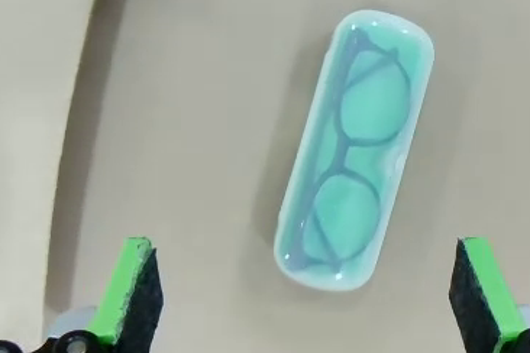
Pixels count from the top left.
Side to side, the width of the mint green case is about six centimetres.
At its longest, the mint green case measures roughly sixteen centimetres.
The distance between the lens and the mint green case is twenty-nine centimetres.
